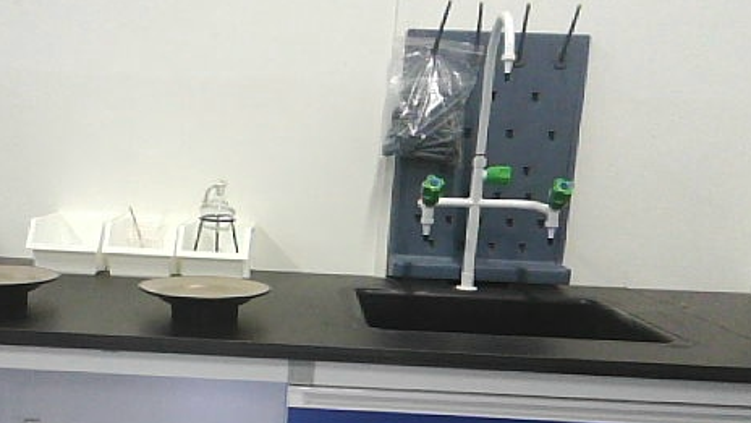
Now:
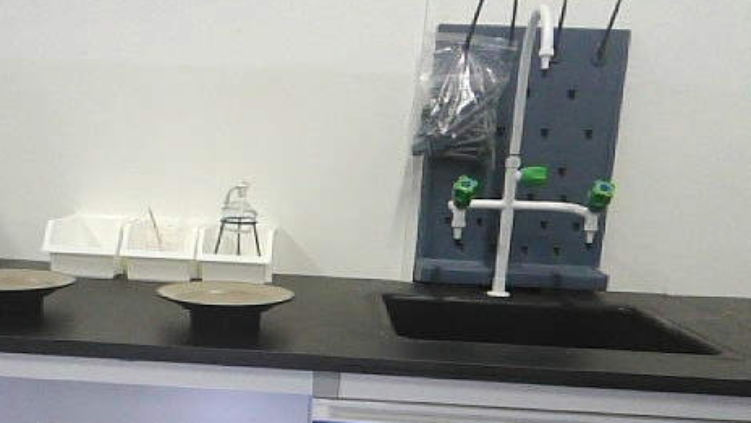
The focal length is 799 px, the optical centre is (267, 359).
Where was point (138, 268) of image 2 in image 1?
[119, 264]
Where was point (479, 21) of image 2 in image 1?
[447, 27]
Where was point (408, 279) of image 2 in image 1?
[381, 274]
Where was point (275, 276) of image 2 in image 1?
[253, 271]
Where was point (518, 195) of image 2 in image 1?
[485, 193]
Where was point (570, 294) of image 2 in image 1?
[534, 288]
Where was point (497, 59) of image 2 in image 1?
[464, 63]
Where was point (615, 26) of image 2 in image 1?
[576, 31]
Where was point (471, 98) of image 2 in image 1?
[440, 100]
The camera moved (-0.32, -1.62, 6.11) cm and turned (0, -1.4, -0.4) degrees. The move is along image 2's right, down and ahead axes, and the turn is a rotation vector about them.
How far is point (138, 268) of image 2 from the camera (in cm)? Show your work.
Match in image 1: (119, 264)
Lens distortion: small
Corrected for the turn = (119, 264) rotated by (0, 1.4, 0.4) degrees = (140, 263)
Parallax in y = 263 - 268 = -5 px, too small to triangulate
Estimated depth ~ 166.4 cm
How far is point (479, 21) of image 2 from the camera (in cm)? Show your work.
Match in image 1: (447, 27)
Lens distortion: small
Corrected for the turn = (447, 27) rotated by (0, 1.4, 0.4) degrees = (470, 26)
Parallax in x = 470 - 479 = -9 px, too small to triangulate
Estimated depth ~ 168.8 cm
